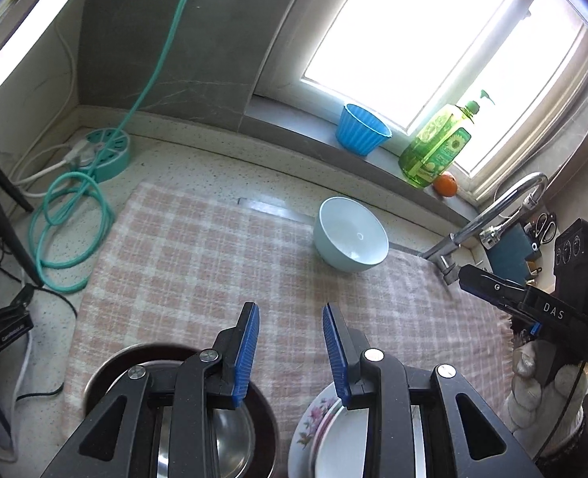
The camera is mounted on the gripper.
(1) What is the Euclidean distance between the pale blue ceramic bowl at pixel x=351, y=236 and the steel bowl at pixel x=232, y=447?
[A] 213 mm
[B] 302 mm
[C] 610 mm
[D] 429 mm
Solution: [B] 302 mm
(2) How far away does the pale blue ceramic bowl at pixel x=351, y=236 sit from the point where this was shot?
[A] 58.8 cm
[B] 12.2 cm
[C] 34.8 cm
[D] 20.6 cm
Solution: [C] 34.8 cm
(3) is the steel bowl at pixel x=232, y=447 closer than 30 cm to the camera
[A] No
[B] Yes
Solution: [B] Yes
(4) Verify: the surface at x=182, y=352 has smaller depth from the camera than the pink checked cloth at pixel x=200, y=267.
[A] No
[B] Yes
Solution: [B] Yes
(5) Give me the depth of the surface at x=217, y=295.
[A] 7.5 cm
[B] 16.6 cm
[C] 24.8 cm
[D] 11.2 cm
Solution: [C] 24.8 cm
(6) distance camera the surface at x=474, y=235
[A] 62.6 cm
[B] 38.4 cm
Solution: [A] 62.6 cm
